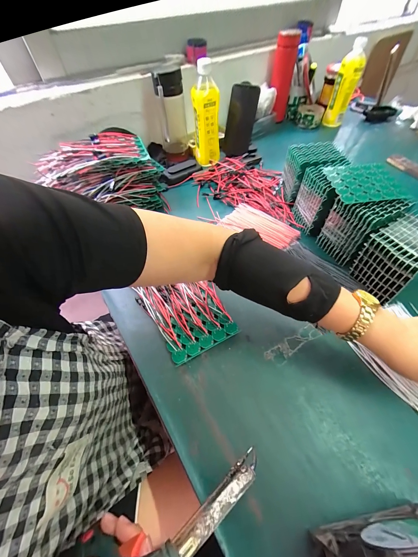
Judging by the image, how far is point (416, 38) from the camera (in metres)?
0.99

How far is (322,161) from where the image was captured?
17.54 inches

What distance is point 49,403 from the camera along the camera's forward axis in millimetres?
184

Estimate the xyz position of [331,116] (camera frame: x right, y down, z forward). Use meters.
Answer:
(0.407, -0.537, 0.752)

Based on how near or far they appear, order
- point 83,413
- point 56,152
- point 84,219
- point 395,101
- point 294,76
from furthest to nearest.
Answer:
1. point 395,101
2. point 294,76
3. point 56,152
4. point 83,413
5. point 84,219

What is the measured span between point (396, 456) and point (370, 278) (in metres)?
0.24

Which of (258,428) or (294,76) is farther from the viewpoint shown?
(294,76)

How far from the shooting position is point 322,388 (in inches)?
11.89

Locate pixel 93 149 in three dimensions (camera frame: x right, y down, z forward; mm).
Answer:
(-238, -267, 469)

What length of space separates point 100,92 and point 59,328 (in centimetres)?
64.8

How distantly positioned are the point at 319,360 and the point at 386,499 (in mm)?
146

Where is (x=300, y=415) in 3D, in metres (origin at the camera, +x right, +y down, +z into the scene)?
(0.115, 0.171, 0.284)

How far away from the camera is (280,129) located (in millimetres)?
797

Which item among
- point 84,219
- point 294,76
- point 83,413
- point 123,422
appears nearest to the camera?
point 84,219

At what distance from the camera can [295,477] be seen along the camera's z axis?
253 millimetres

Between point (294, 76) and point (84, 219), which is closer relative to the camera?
point (84, 219)

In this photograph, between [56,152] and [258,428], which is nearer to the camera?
[258,428]

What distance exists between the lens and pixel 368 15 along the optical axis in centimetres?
81.4

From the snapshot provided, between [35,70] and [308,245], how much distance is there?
796 millimetres

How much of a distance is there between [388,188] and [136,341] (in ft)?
1.54

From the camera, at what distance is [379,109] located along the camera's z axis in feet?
2.65

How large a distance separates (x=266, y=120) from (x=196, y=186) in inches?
14.62

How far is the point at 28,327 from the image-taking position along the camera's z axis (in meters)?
0.17
